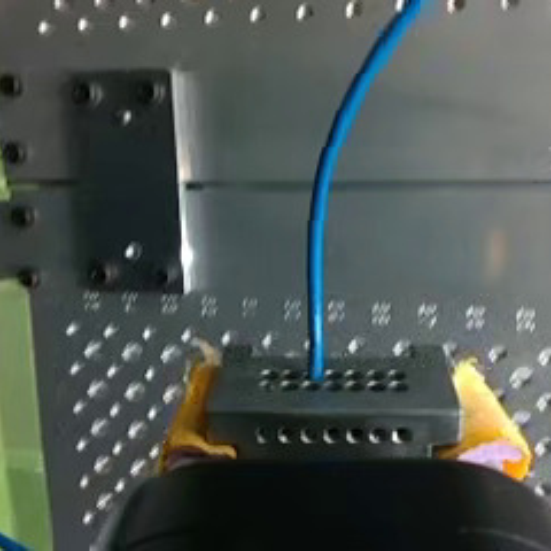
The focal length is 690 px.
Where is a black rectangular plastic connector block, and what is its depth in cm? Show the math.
Position in the image: (377, 412)
Edges: (207, 402), (458, 402)
Apparent size = 458 − 207 = 251 px
Real size ≈ 4.0 cm
Distance from the camera = focal length × real size / apparent size = 690 × 4.0 / 251 = 11.0 cm
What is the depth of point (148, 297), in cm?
32.1
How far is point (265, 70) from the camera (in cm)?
28.8
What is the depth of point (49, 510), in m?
0.360
